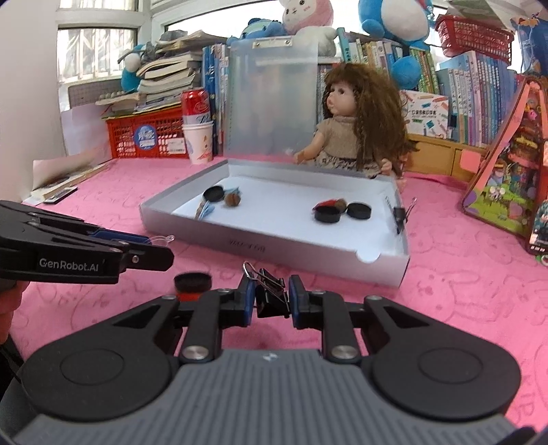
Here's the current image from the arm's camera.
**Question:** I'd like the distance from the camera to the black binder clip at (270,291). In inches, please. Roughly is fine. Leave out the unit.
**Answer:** 5

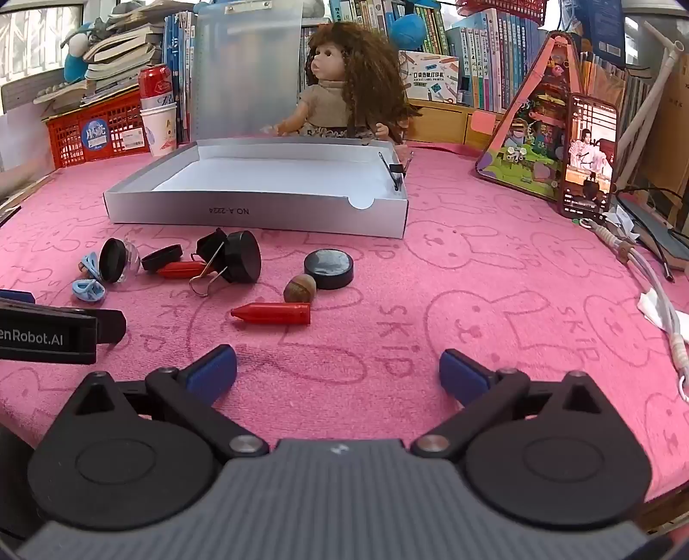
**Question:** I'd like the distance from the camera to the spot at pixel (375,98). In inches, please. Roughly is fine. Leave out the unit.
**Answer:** 17

